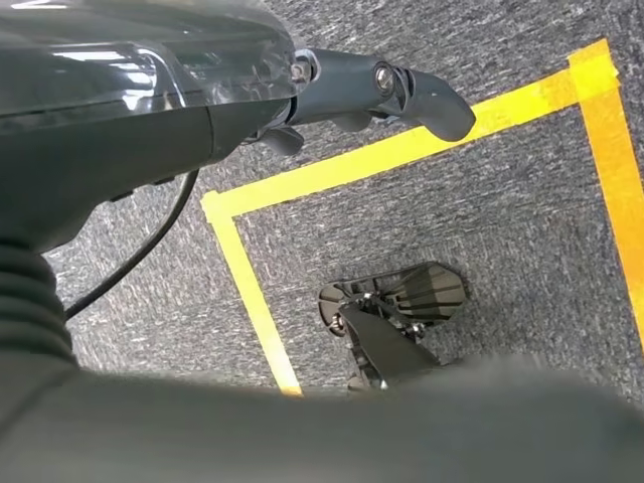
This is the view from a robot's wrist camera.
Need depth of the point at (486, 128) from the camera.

59.0 cm

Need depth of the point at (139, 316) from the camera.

85.2 cm

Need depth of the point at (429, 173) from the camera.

62.7 cm

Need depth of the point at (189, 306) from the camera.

81.1 cm

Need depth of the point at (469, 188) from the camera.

61.7 cm

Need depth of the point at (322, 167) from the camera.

67.1 cm

